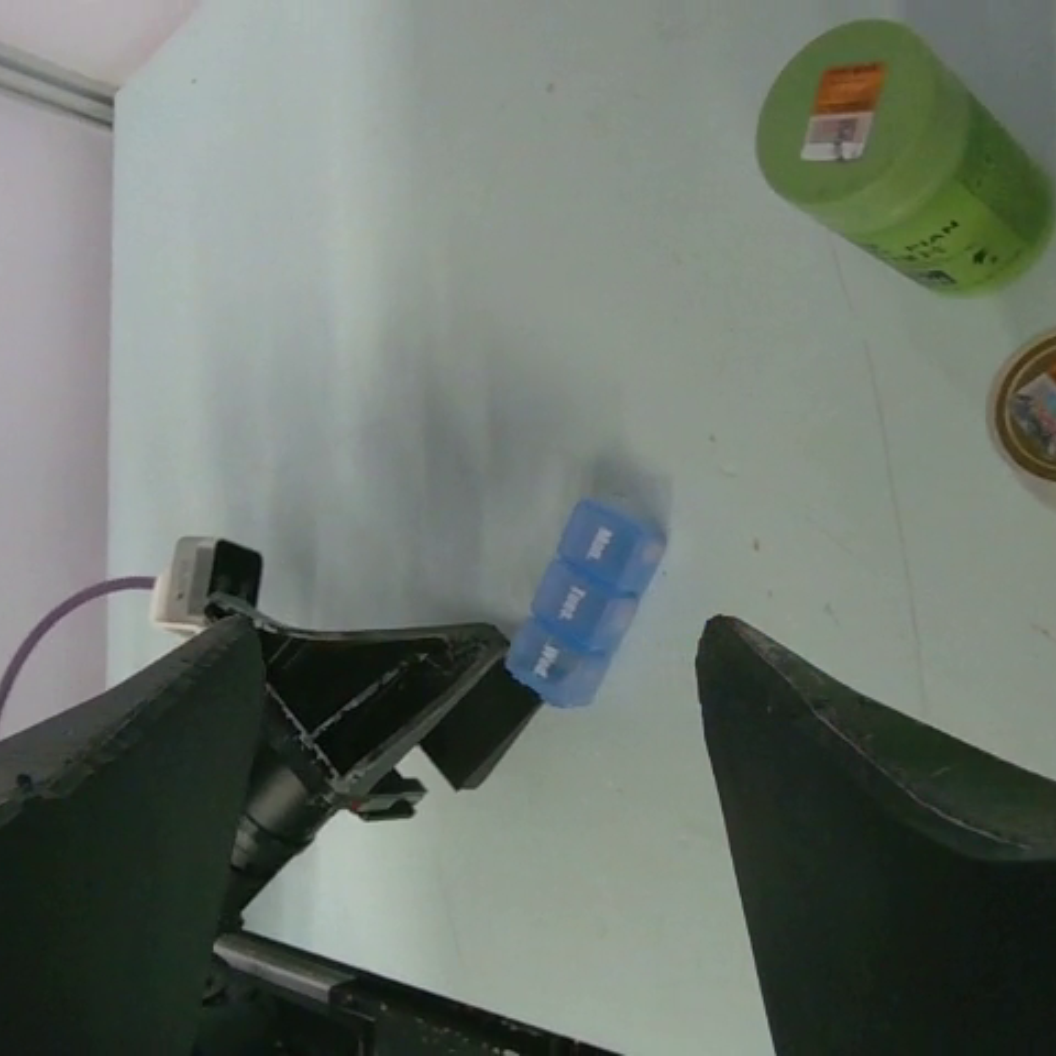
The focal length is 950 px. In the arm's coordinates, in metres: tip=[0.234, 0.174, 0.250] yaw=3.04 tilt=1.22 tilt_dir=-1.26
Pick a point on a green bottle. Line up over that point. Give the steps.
Green bottle: pixel (900, 155)
Spot straight below the gripper: (1014, 655)
Offset right in the image ≈ 0.020 m (measured parallel to the ground, though from here the point appears left of the landing spot)
Offset up in the image ≈ 0.124 m
Image right, in the arm's axes = (cos(yaw), sin(yaw)) = (cos(3.04), sin(3.04)) = (-0.995, 0.101)
Image up, in the arm's axes = (-sin(yaw), cos(yaw)) = (-0.101, -0.995)
Move = offset right · image right + offset up · image up = 0.020 · (-0.995, 0.101) + 0.124 · (-0.101, -0.995) = (-0.032, -0.121) m
Goal = tip + move = (0.234, 0.174) + (-0.032, -0.121) = (0.202, 0.053) m
Distance to move = √((-0.032)² + (-0.121)²) = 0.125 m
Lined up before the move (within 0.02 m)? 0.125 ≥ 0.02, so no
